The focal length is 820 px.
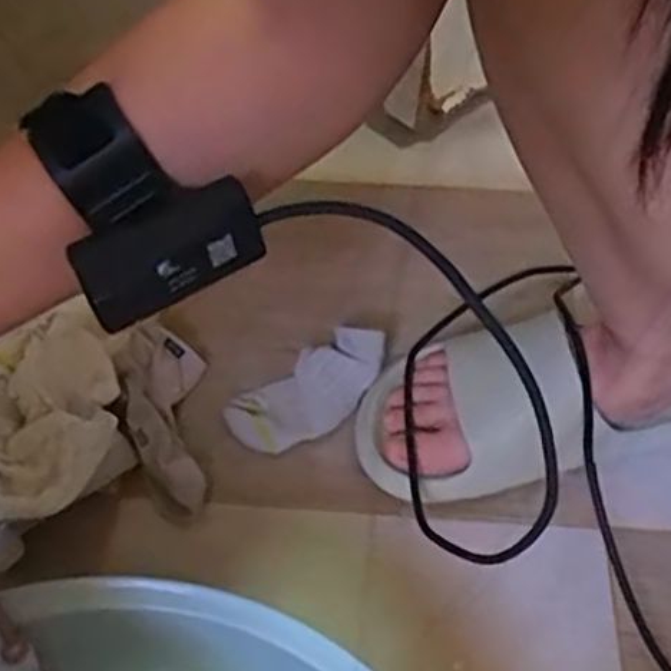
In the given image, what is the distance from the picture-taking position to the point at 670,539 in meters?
0.507

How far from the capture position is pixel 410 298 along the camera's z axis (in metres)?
0.612

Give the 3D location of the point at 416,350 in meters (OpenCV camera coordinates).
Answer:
(0.054, 0.012, 0.553)

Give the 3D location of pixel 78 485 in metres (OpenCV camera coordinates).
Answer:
(-0.150, 0.088, 0.468)

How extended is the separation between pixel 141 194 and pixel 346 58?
0.093m

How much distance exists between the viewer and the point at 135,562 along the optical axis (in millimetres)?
486

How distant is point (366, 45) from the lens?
1.046 feet

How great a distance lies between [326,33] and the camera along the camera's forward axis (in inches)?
12.21

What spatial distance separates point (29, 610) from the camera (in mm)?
343

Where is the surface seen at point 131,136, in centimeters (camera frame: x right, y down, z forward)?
(-7.8, -7.4, 31.6)

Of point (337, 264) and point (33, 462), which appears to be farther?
point (337, 264)

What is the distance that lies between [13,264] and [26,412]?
16.8 cm

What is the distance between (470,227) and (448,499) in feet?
0.863

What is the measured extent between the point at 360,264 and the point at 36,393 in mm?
255

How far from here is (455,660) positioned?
1.454 ft

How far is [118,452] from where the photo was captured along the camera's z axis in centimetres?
49.9

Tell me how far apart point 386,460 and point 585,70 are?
1.015ft

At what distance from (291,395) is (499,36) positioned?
328mm

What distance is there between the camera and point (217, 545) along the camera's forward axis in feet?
1.623
